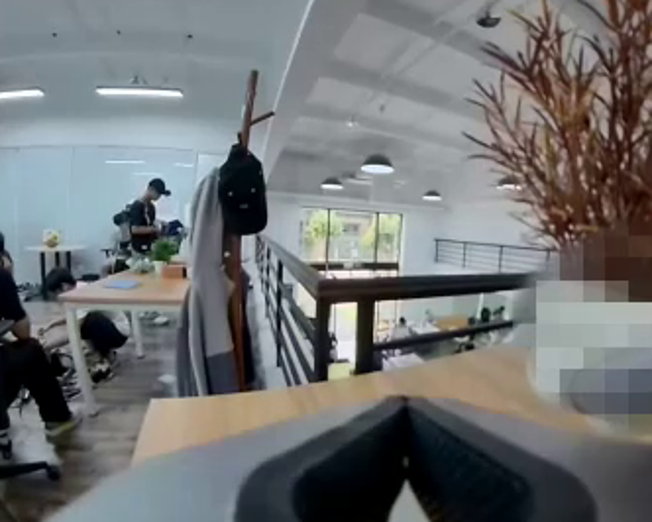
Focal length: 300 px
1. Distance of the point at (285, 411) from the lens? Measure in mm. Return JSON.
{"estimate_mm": 637}
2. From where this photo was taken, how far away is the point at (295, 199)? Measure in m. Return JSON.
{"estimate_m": 5.862}
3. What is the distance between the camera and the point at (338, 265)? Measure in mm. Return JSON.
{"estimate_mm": 5855}
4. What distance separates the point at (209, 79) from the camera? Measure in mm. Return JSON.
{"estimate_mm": 4009}
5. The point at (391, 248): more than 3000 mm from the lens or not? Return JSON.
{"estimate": true}
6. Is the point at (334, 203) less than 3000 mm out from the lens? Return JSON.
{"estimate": false}
